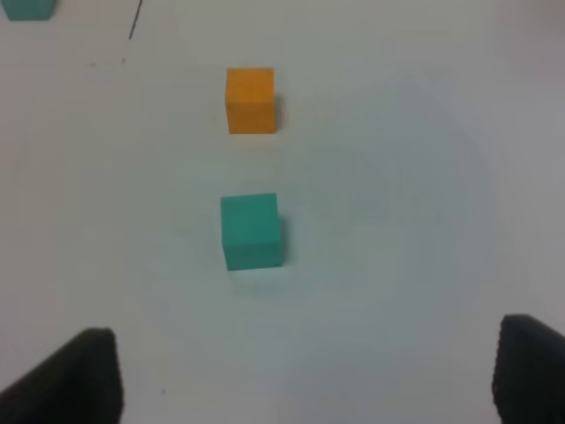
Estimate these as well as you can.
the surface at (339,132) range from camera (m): 0.48
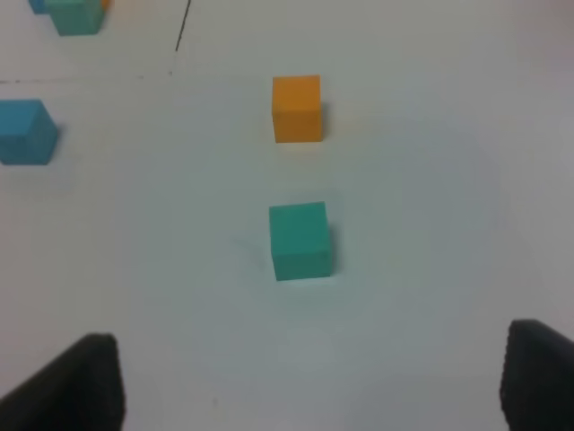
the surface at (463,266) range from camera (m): 0.40
